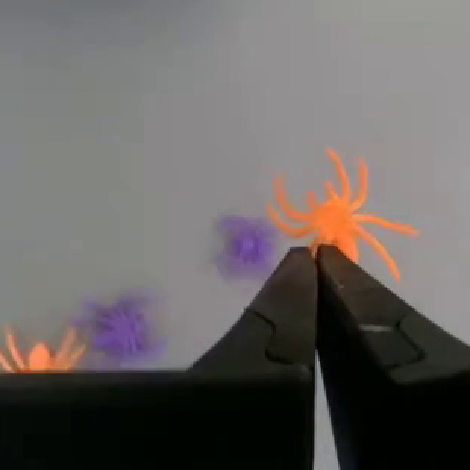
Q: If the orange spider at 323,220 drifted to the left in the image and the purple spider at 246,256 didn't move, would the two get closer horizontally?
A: Yes.
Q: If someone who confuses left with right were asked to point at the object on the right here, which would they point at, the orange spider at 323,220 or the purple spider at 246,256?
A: The purple spider.
